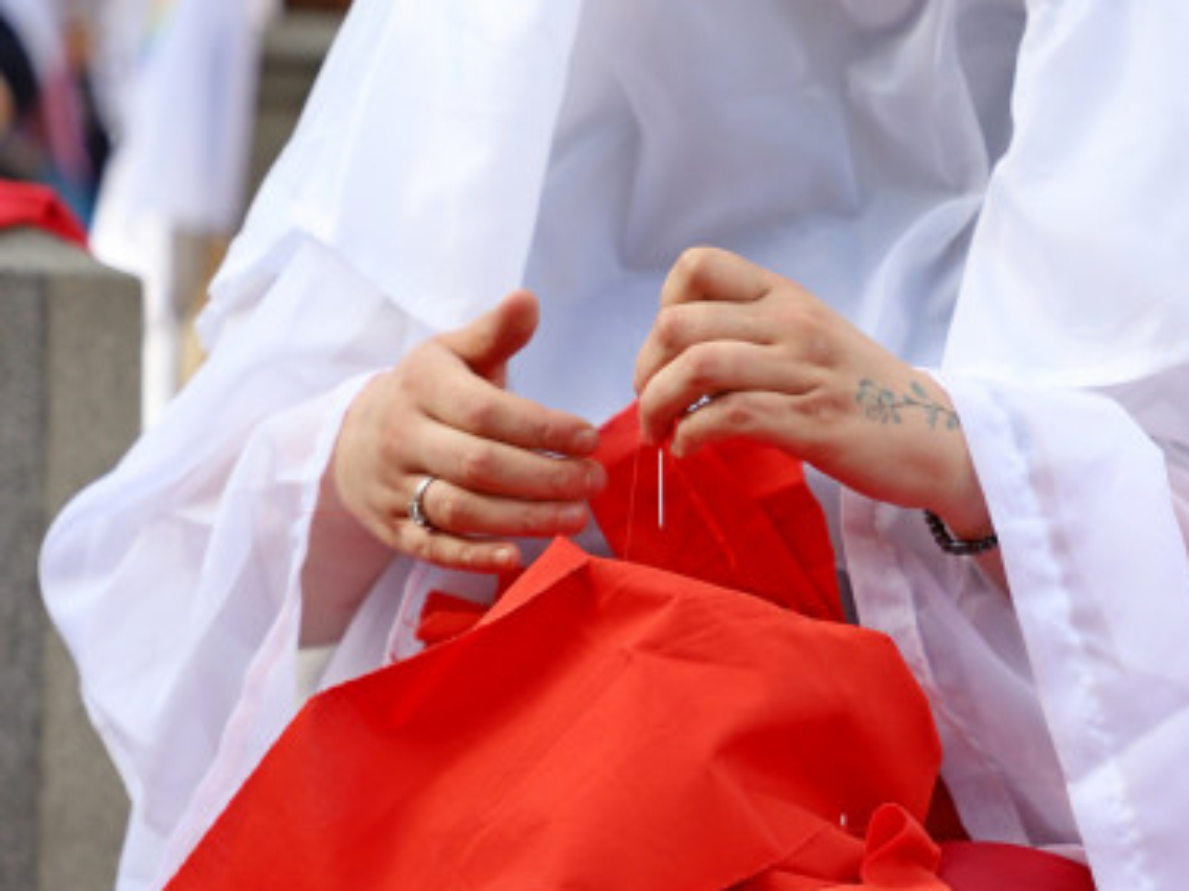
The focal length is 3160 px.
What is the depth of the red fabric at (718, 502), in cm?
217.0
